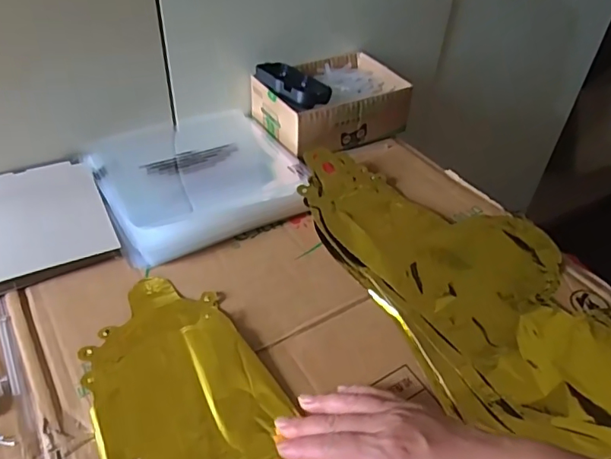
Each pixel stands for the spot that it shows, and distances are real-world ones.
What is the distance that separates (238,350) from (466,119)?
1.22m

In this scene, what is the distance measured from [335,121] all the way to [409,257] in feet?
0.73

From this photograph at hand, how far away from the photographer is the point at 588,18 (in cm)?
117.1

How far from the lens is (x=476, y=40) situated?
53.57 inches

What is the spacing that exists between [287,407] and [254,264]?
0.17 metres

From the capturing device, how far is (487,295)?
50.5cm

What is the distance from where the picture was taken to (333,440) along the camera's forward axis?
0.34m

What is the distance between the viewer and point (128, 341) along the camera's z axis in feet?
1.47

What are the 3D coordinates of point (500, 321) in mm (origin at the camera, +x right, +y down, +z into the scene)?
(186, 87, 490)

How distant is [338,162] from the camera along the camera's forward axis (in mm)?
619

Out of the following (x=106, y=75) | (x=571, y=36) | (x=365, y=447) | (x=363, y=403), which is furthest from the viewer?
(x=571, y=36)

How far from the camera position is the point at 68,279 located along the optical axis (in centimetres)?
50.2

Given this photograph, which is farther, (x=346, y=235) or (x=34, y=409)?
(x=346, y=235)

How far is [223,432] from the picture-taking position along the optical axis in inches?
15.42

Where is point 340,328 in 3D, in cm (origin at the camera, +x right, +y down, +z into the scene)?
(3.2, 9.1, 46.9)

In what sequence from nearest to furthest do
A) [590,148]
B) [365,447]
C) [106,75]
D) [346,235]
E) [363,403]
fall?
[365,447] → [363,403] → [346,235] → [106,75] → [590,148]

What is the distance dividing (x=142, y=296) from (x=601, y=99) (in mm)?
1316

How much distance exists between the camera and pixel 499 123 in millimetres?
1406

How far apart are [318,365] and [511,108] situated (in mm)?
1162

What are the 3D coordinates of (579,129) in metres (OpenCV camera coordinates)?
(0.720, -0.263, 1.349)

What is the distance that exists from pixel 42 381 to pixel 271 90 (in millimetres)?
420

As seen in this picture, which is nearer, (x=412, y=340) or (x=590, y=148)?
(x=412, y=340)

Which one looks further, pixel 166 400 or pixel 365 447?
pixel 166 400
